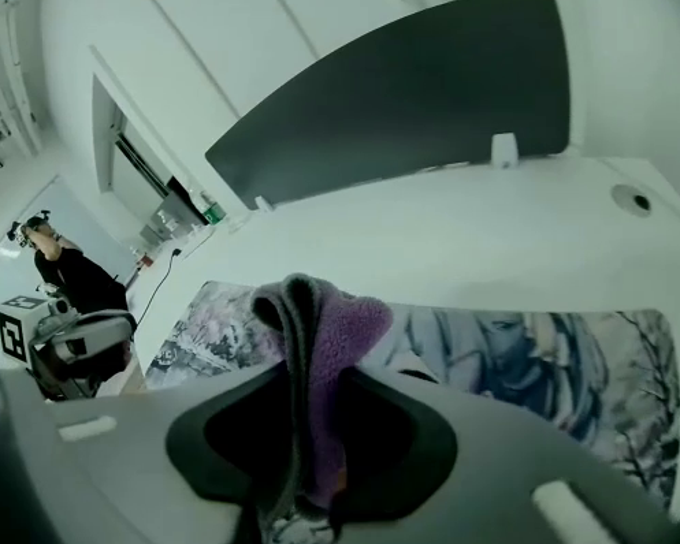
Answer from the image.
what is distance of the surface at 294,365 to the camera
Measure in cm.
9.1 cm.
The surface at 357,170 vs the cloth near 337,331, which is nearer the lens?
The cloth near 337,331.
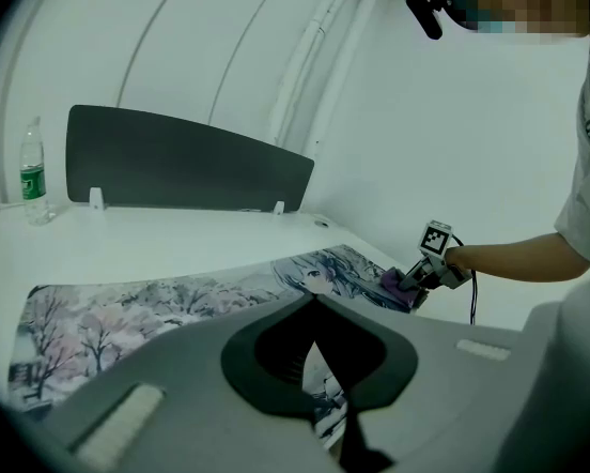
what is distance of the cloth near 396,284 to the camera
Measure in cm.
37.9 cm.
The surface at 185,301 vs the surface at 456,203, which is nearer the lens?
The surface at 185,301.
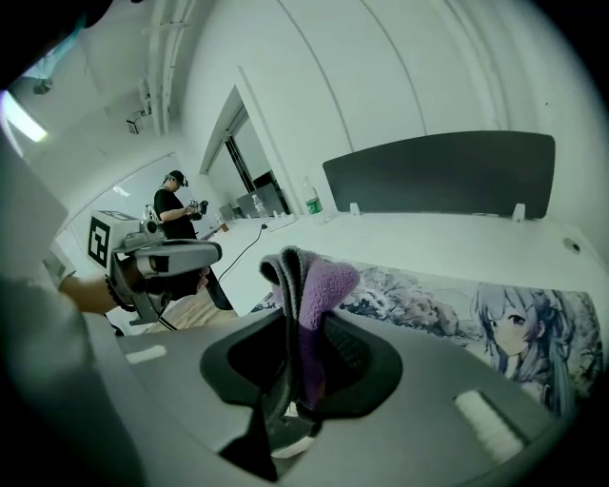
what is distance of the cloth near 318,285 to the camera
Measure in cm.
8.9 cm.
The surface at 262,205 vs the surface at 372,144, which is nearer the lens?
The surface at 372,144.
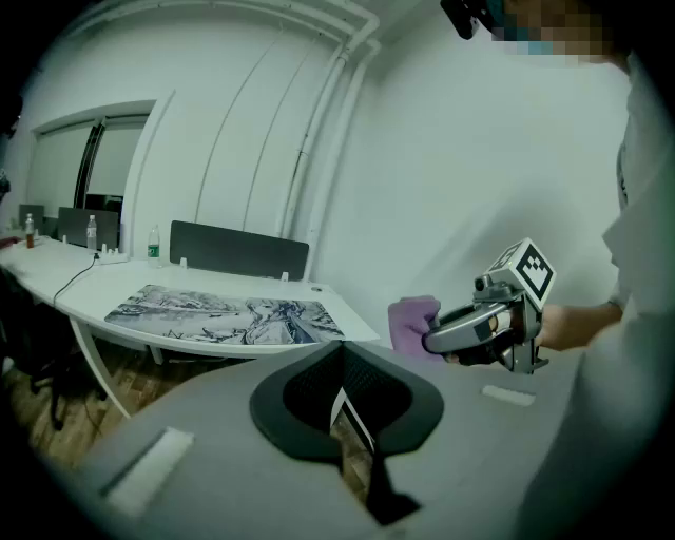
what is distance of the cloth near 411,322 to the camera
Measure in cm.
16.0 cm.
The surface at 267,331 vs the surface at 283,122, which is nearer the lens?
The surface at 267,331.
